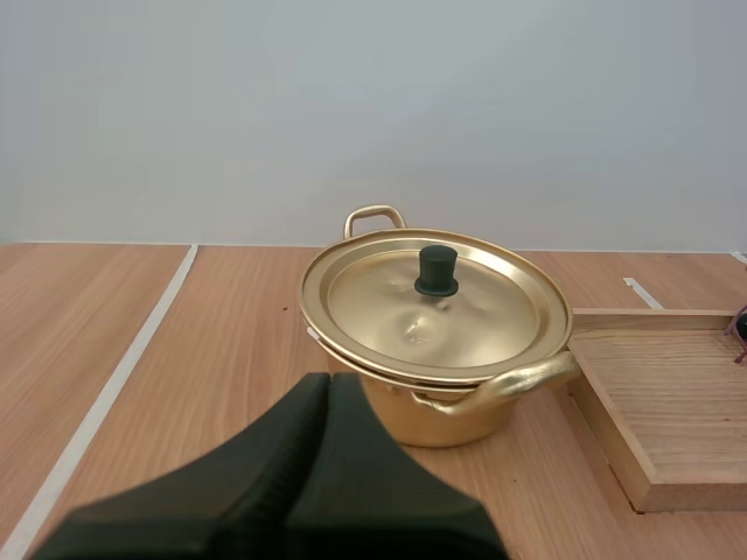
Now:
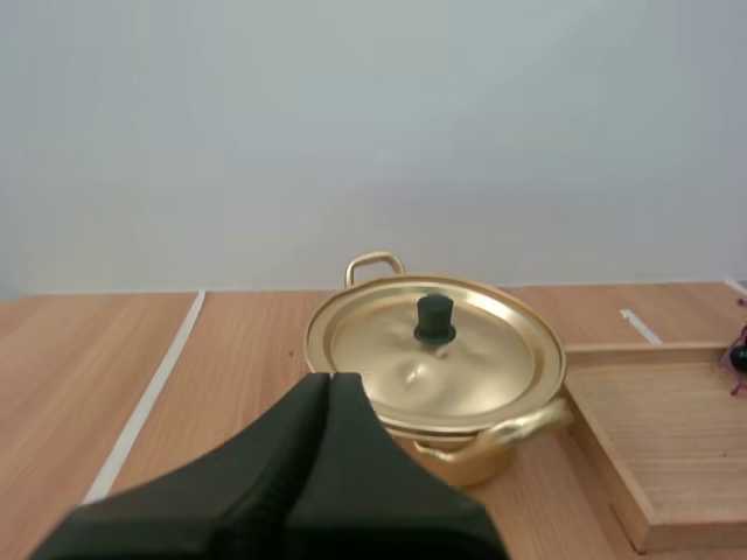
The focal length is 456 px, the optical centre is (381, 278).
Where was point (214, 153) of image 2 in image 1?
[209, 97]
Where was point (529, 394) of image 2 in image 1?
[533, 349]
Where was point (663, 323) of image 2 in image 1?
[668, 292]
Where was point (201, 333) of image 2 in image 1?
[193, 285]
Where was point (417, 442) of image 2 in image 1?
[414, 393]
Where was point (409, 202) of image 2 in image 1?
[412, 157]
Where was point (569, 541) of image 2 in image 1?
[566, 500]
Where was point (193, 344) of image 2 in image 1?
[184, 296]
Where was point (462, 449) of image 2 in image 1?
[462, 401]
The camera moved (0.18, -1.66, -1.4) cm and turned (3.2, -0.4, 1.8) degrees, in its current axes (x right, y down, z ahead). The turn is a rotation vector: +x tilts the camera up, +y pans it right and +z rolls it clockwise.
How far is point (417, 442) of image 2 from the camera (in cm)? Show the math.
Same point in image 1: (414, 393)
Lens distortion: small
With the camera's turn undone = (414, 393) rotated by (-3.2, 0.4, -1.8) degrees = (422, 419)
Shift in y = 419 - 442 = -23 px
Pixels from centre = 419 - 278 = 141 px
Depth = (focal length × move down - pixels from centre × move ahead) / shift = (456 × (-1.66) - 141 × (-1.4)) / (-23) = (-756.96 - (-197.4)) / (-23) = -559.56 / (-23) = 24.3 cm
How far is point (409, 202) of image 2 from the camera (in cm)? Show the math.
Same point in image 1: (412, 157)
Lens distortion: small
With the camera's turn undone = (412, 157) rotated by (-3.2, 0.4, -1.8) degrees = (411, 183)
Shift in y = 183 - 202 = -19 px
Pixels from centre = 183 - 278 = -95 px
Depth = (focal length × move down - pixels from centre × move ahead) / shift = (456 × (-1.66) - (-95) × (-1.4)) / (-19) = (-756.96 - 133) / (-19) = -889.96 / (-19) = 46.8 cm
